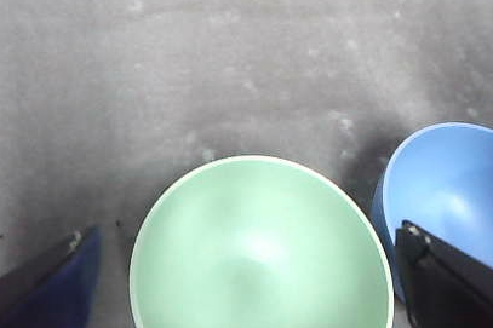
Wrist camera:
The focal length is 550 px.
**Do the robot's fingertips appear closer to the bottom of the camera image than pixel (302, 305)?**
Nope.

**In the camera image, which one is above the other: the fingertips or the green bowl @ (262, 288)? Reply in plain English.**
The fingertips appear above the green bowl @ (262, 288) in the camera image.

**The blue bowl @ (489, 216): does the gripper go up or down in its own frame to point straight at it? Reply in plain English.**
In the gripper frame, pointing straight at the blue bowl @ (489, 216) requires the gripper to move down.

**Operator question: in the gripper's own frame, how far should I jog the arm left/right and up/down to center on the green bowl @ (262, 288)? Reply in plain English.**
The alignment correction needed for the green bowl @ (262, 288) in the end effector's frame is 0.8 centimeters to the right and 15.9 centimeters down.

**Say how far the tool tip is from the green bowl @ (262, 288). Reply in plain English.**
The distance from the fingertips to the green bowl @ (262, 288) is 25.3 centimeters.

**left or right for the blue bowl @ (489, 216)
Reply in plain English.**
Relative to my fingers, the blue bowl @ (489, 216) is on my right.

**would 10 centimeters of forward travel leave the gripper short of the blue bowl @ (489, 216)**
Yep

